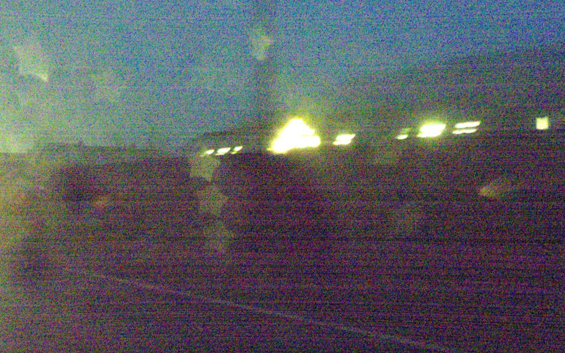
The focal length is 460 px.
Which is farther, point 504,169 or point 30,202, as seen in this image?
point 30,202

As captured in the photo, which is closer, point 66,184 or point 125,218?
point 125,218

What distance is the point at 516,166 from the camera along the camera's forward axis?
6.13 m

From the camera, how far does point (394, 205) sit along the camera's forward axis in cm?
707

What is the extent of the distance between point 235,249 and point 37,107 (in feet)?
16.6

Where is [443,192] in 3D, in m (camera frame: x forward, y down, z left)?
(6.63, 0.22, -2.21)

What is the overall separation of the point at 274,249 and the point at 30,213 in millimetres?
10837

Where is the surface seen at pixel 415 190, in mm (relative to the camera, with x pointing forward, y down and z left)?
(6868, 204, -1895)

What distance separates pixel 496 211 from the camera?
6.20 meters

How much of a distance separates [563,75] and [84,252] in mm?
9652

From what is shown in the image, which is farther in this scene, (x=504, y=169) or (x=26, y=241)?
(x=26, y=241)

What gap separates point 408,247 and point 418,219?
116 cm

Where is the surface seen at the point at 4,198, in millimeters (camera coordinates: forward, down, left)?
(15737, 744, 9851)

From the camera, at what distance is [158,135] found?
2385 inches

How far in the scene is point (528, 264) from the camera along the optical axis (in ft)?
16.8

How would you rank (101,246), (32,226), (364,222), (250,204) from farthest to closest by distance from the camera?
1. (32,226)
2. (101,246)
3. (250,204)
4. (364,222)

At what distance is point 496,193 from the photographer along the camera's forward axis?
6245 mm

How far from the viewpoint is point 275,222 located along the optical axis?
8432mm

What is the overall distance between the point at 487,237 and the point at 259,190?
3.89 m

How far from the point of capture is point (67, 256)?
34.7 ft

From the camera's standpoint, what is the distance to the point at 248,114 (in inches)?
1966

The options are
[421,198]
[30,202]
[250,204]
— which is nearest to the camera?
[421,198]

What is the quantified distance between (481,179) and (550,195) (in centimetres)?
79
